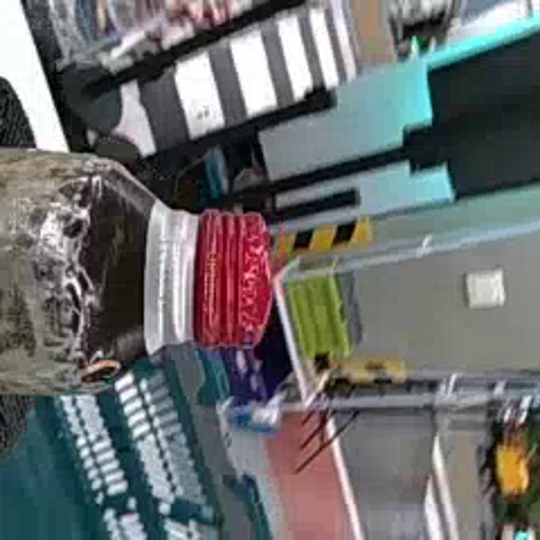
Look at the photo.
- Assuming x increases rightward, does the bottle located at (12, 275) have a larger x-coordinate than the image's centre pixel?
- No
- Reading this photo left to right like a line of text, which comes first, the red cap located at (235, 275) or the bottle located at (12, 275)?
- The bottle
